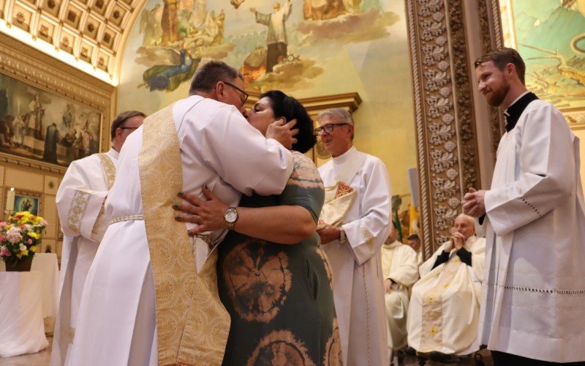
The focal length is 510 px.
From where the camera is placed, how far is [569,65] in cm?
1362

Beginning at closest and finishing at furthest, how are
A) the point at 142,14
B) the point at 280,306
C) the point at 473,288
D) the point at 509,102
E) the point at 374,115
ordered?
the point at 280,306 → the point at 509,102 → the point at 473,288 → the point at 374,115 → the point at 142,14

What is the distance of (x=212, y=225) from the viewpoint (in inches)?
61.1

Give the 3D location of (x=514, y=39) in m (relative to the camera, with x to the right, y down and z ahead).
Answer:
(5.95, -3.85, 13.71)

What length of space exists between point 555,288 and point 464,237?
3.12 metres

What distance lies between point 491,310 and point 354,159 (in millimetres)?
1364

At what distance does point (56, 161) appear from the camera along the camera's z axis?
13289mm

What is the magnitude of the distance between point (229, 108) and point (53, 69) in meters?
13.6

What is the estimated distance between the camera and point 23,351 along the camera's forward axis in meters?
6.12

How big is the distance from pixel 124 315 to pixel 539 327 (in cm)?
171

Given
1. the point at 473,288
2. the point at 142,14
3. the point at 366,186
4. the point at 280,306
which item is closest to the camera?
the point at 280,306

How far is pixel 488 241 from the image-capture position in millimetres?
2537

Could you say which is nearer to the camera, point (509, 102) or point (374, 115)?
point (509, 102)

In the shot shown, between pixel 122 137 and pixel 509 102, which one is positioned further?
pixel 122 137

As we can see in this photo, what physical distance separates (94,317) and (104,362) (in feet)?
0.46

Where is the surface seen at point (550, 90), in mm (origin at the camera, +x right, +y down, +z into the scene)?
(6967, -2500, 13812)

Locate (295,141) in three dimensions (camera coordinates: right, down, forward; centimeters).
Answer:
(1, -16, 204)

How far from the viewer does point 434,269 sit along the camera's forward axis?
534 cm

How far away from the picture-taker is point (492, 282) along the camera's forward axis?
2443 mm

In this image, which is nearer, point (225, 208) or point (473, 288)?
point (225, 208)

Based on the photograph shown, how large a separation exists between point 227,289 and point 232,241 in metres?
0.15

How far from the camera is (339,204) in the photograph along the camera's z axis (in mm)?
3215

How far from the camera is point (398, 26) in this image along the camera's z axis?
43.7 feet
